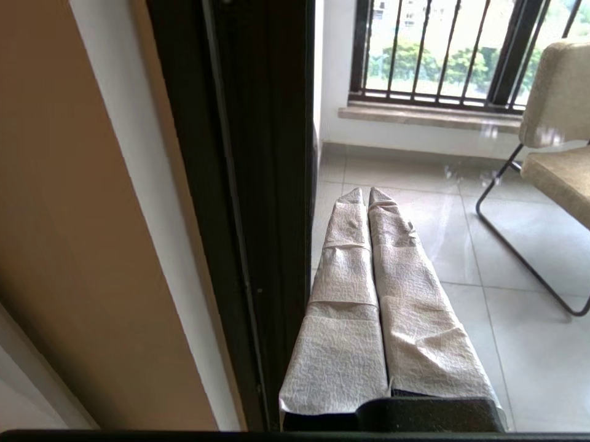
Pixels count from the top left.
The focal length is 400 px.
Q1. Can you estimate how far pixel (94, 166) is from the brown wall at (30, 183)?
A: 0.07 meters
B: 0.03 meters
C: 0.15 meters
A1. A

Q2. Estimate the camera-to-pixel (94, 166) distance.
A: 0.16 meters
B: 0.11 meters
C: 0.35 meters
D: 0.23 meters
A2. C

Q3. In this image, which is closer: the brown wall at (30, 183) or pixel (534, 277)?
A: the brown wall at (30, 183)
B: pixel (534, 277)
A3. A

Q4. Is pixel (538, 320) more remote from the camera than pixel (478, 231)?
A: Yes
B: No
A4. B

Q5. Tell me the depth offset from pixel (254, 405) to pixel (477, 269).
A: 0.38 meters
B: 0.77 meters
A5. B

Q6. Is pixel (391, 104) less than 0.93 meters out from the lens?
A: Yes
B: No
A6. B

